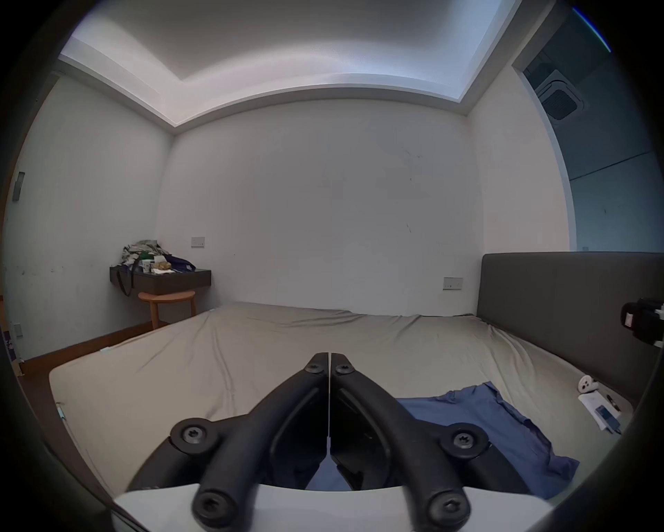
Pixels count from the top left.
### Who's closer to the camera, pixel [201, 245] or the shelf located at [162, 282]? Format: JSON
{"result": "shelf located at [162, 282]"}

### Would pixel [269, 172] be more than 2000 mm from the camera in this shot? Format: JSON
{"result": false}

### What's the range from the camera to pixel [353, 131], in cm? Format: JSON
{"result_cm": 137.3}

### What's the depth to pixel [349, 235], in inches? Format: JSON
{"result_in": 55.6}

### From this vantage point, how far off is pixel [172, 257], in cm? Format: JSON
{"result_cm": 121.3}

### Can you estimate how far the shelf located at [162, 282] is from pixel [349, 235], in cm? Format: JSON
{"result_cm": 136.9}

